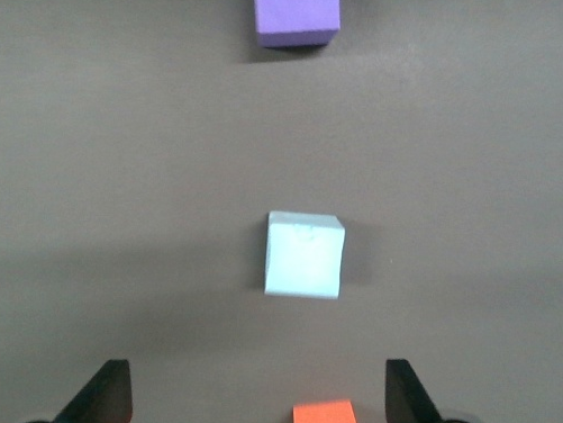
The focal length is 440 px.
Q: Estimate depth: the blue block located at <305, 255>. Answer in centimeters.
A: The depth is 35.1 centimeters.
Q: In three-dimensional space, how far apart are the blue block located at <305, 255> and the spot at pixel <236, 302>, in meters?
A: About 0.110 meters.
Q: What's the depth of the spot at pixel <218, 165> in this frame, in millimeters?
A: About 398 millimeters.
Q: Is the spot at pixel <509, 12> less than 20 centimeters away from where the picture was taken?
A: No
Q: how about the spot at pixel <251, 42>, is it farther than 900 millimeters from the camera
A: No
